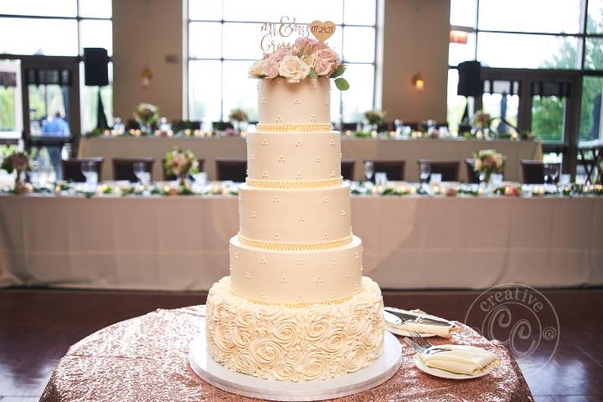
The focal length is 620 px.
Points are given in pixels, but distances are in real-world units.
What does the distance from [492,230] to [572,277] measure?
0.84 m

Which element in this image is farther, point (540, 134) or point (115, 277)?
point (540, 134)

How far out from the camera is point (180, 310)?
2934 millimetres

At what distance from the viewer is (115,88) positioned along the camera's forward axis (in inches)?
482

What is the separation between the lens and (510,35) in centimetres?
1279

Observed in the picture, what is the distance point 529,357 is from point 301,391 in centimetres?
215

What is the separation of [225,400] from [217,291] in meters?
0.49

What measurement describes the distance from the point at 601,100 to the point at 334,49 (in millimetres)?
12344

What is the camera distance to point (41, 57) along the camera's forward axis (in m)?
12.1

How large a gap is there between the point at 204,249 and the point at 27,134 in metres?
8.52

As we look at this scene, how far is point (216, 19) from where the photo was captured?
12.7 metres

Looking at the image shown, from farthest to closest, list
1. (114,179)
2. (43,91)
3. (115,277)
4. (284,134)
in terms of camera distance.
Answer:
(43,91) → (114,179) → (115,277) → (284,134)

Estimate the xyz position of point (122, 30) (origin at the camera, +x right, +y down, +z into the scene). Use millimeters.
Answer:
(-3488, -3325, 12148)

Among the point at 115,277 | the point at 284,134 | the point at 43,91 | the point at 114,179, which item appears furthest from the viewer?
the point at 43,91

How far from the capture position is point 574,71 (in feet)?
42.2

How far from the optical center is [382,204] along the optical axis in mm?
4984

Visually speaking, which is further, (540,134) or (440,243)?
(540,134)

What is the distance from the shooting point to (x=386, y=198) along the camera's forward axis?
497cm

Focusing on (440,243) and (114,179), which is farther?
(114,179)

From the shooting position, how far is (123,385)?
2115 millimetres

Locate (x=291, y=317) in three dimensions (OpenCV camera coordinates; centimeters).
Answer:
(-3, 41, 216)

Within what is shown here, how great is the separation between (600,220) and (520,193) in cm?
71

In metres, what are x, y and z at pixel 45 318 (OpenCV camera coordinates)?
(-1.78, 0.82, 4.32)
